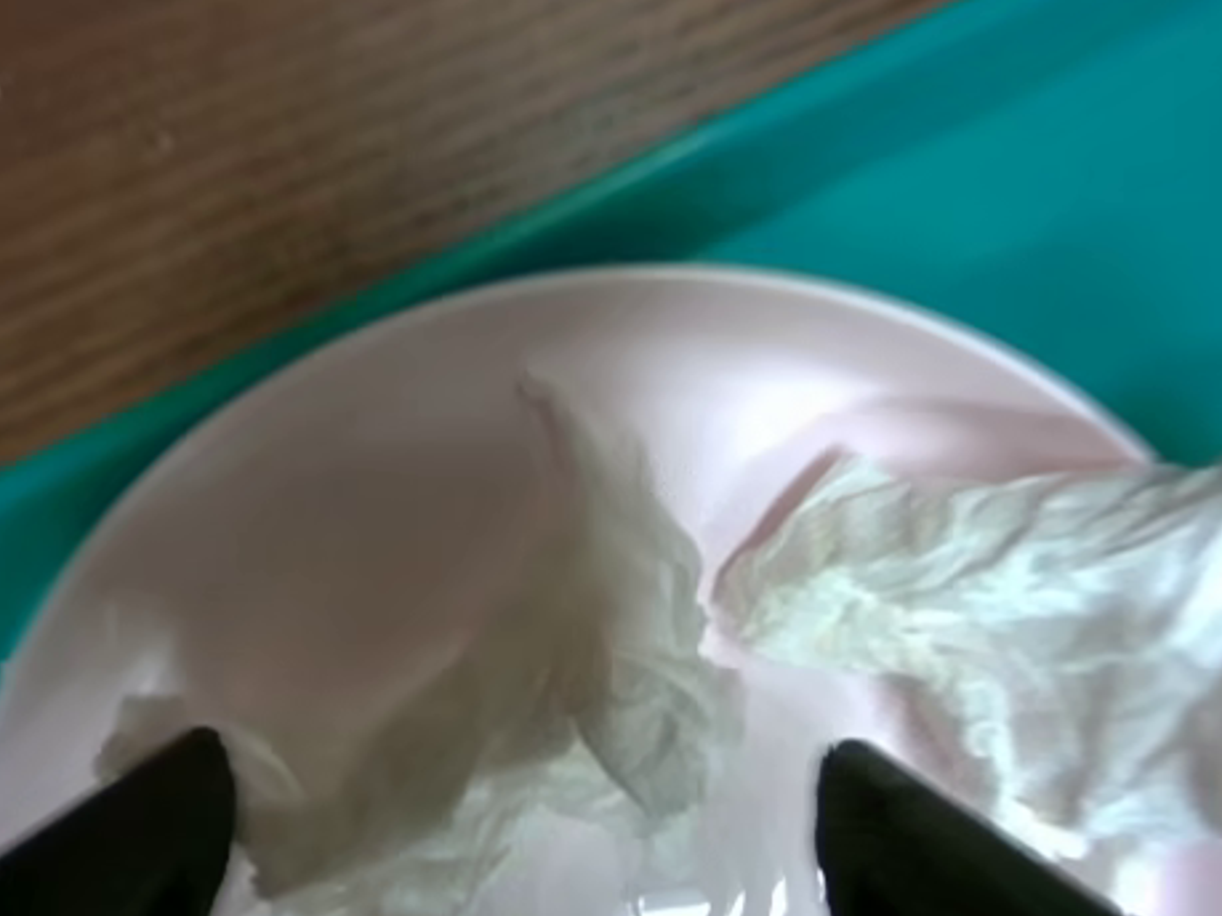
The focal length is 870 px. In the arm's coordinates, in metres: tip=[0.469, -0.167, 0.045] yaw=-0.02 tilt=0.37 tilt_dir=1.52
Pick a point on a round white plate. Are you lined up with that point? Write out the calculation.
Round white plate: at (310, 536)
Going straight down, the gripper lands at: (521, 711)
Error right in the image: about -0.029 m
Error up in the image: about 0.021 m
Image right, in the arm's axes = (cos(yaw), sin(yaw)) = (cos(-0.02), sin(-0.02)) = (1.000, -0.020)
Image up, in the arm's axes = (-sin(yaw), cos(yaw)) = (0.020, 1.000)
Move = error right * image right + error up * image up = -0.029 * (1.000, -0.020) + 0.021 * (0.020, 1.000) = (-0.029, 0.022) m
New position = tip + move = (0.469, -0.167) + (-0.029, 0.022) = (0.440, -0.145) m
Distance to move = sqrt((-0.029)^2 + 0.022^2) = 0.036 m
Lined up (within 0.02 m)? 0.036 >= 0.02, so no
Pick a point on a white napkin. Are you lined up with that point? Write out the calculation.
White napkin: at (1127, 613)
Going straight down, the gripper lands at: (521, 711)
Error right in the image: about 0.068 m
Error up in the image: about 0.018 m
Image right, in the arm's axes = (cos(yaw), sin(yaw)) = (cos(-0.02), sin(-0.02)) = (1.000, -0.020)
Image up, in the arm's axes = (-sin(yaw), cos(yaw)) = (0.020, 1.000)
Move = error right * image right + error up * image up = 0.068 * (1.000, -0.020) + 0.018 * (0.020, 1.000) = (0.068, 0.017) m
New position = tip + move = (0.469, -0.167) + (0.068, 0.017) = (0.537, -0.150) m
Distance to move = sqrt(0.068^2 + 0.017^2) = 0.070 m
Lined up (within 0.02 m)? 0.070 >= 0.02, so no
